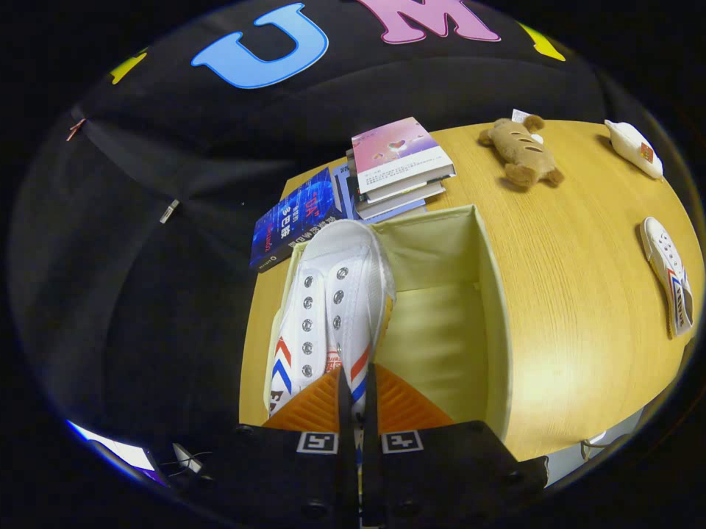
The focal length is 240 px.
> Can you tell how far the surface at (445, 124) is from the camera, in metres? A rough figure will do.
About 0.54 m
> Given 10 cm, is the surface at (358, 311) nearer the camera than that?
No
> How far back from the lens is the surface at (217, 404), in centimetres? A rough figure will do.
About 64 cm
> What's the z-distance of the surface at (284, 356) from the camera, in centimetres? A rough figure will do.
About 14 cm
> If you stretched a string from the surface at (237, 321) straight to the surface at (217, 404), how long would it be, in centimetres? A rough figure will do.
About 40 cm
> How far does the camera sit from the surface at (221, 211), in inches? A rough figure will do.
About 34 in
